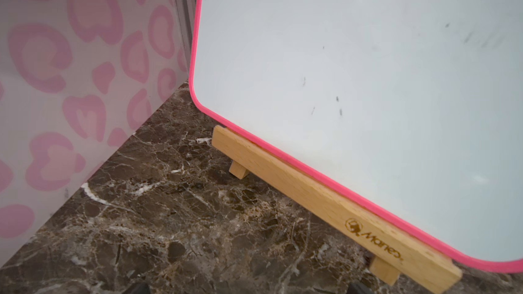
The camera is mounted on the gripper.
The forward offset of the wooden stand at pixel [404, 255] from the gripper's fingertips along the approach axis is 2.9 centimetres.
The lateral correction needed for the wooden stand at pixel [404, 255] is to the right.
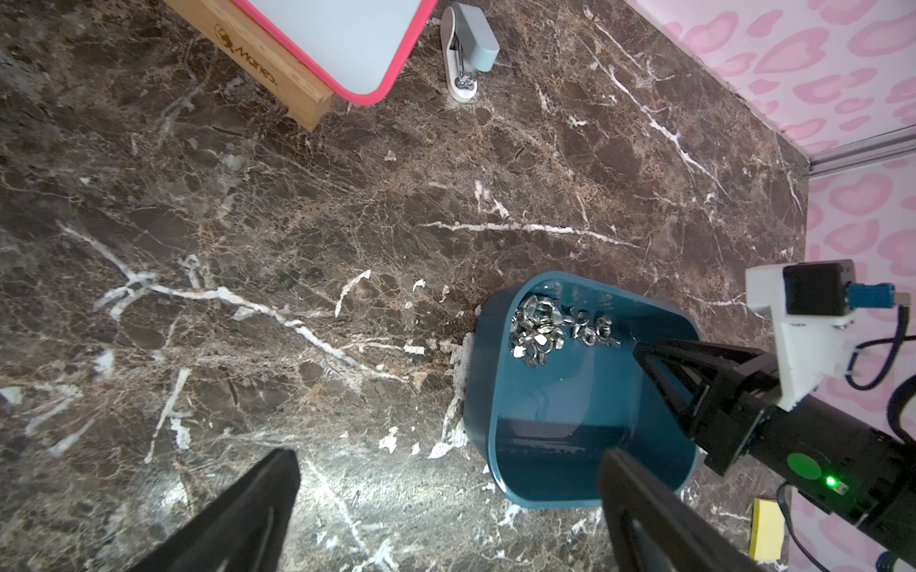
The forward offset of the wooden stand at pixel [221, 20] from the gripper's fingertips along the approach axis is 14.8 centimetres.
The lateral correction needed for the wooden stand at pixel [221, 20] is to the left.
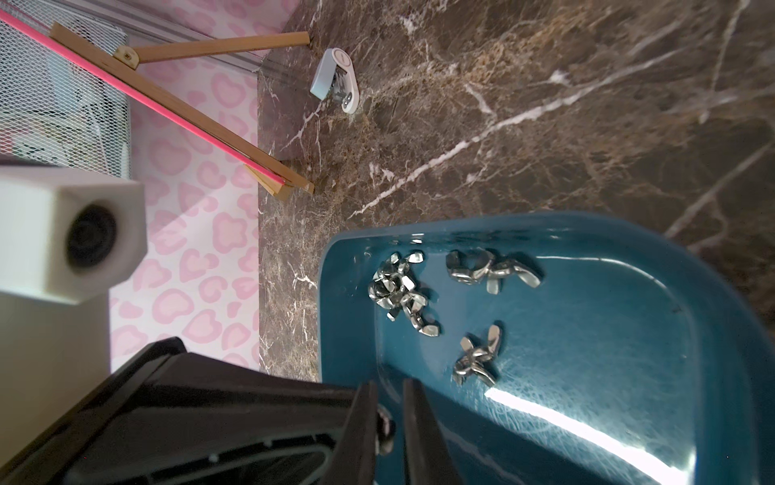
The forward offset of the wooden easel at pixel [119, 64] from the gripper's fingertips along the approach axis is 23.0 centimetres.
The lateral correction needed for the wooden easel at pixel [119, 64] is to the left.
